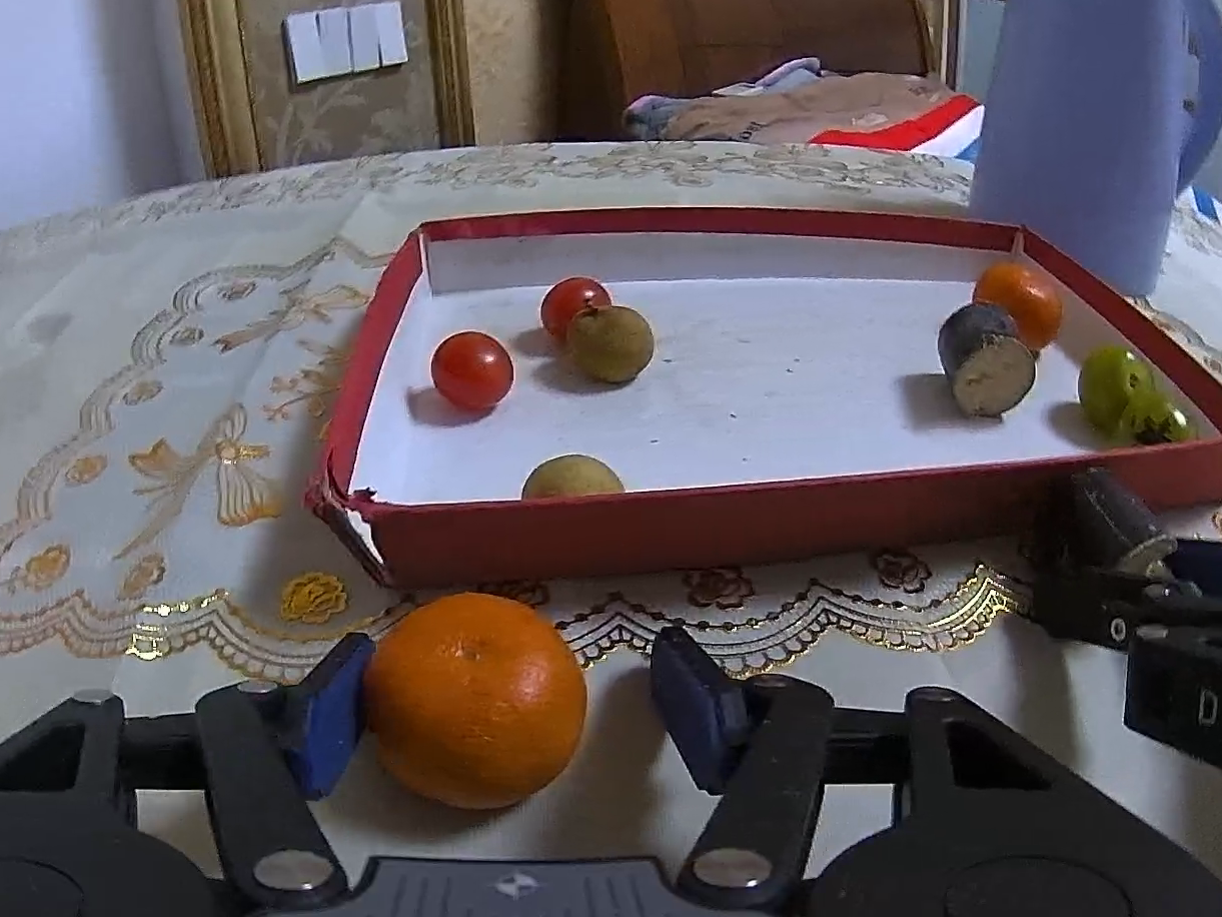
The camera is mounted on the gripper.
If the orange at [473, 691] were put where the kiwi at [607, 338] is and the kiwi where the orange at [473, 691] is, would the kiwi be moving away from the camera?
no
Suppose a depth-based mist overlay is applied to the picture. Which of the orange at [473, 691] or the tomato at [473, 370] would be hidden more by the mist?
the tomato
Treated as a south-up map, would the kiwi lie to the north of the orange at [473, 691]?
no
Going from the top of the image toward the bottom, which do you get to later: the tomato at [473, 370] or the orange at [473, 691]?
the orange
